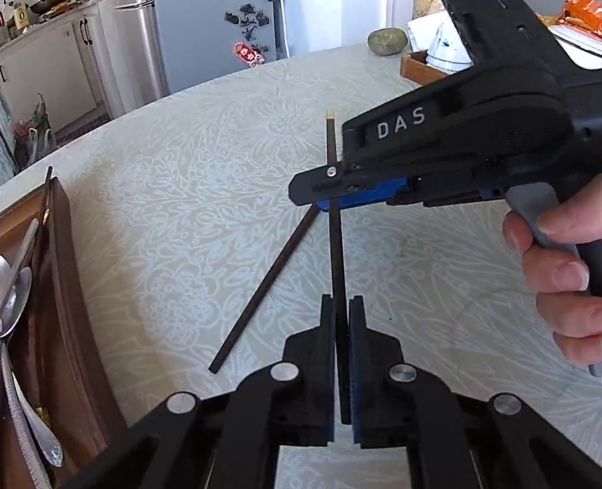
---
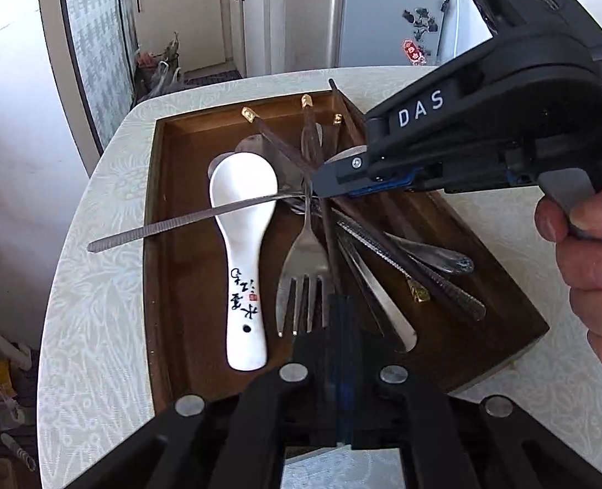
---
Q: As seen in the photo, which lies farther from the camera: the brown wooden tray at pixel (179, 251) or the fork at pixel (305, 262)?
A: the brown wooden tray
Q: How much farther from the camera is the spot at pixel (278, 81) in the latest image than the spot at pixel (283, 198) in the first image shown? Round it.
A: 15 centimetres
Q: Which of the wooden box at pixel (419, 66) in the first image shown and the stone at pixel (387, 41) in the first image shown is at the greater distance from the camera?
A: the stone
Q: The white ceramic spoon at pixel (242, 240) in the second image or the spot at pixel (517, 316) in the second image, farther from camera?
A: the white ceramic spoon at pixel (242, 240) in the second image
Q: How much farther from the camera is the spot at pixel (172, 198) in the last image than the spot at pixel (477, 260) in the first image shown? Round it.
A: 3 centimetres
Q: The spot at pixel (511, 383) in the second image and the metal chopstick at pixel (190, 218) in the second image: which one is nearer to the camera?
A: the spot at pixel (511, 383) in the second image
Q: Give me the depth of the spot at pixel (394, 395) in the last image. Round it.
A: about 8 centimetres
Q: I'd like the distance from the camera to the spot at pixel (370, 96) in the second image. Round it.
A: about 36 centimetres
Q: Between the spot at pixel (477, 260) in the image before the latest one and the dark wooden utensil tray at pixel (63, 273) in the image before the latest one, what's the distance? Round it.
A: about 26 centimetres
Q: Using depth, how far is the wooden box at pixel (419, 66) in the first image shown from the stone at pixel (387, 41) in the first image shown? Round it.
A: about 11 centimetres
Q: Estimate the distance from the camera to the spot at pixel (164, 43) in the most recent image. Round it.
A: about 164 centimetres
